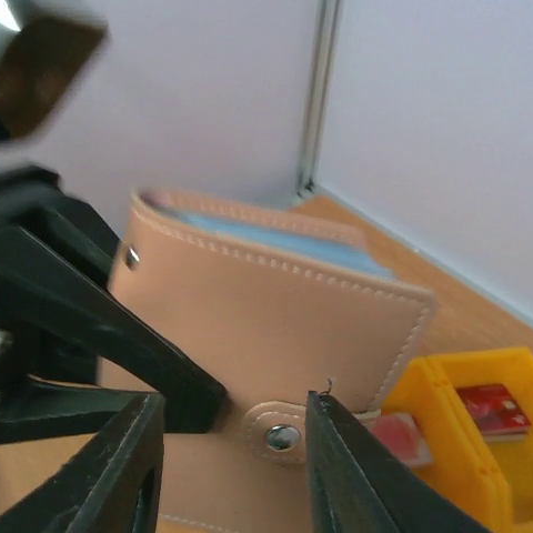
Along the gripper's pointing direction, the card holder at pixel 282,322 lies ahead of the fingertips by 0.9 inches.
For a straight-on approach to the card holder at pixel 282,322, shift the end effector 0.5 inches to the right and 0.4 inches up.
